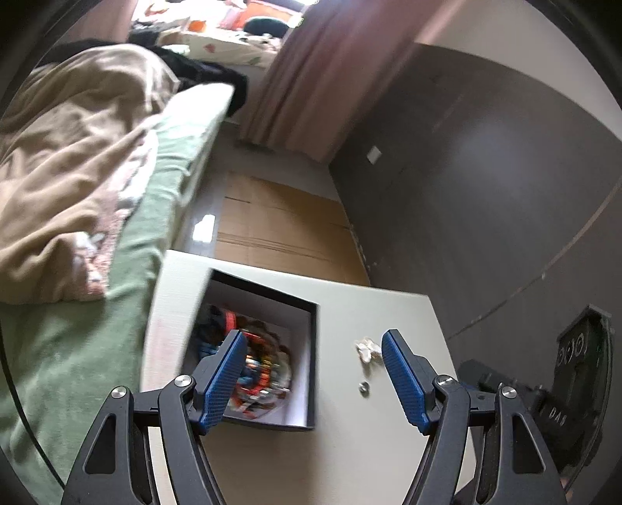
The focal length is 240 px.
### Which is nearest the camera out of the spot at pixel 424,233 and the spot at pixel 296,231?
The spot at pixel 424,233

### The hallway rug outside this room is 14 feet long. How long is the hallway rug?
14 feet

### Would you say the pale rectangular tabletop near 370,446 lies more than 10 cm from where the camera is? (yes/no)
Yes

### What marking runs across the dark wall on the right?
A long diagonal crack-like line

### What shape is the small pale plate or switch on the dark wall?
Rectangular

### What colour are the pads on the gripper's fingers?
The pads on the gripper's fingers are blue.

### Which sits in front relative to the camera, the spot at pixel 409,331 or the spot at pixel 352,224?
The spot at pixel 409,331

